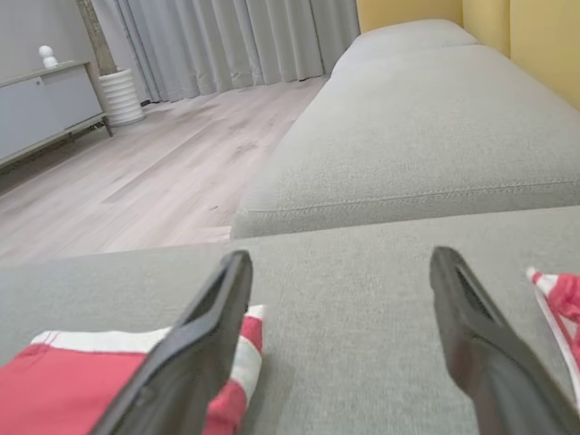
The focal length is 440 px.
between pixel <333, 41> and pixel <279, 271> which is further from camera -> Pixel <333, 41>.
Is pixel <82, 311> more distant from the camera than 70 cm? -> No.
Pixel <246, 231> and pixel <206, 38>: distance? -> 349.1 cm.
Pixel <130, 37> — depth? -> 384.6 cm.
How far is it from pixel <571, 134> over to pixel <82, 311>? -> 61.6 cm.
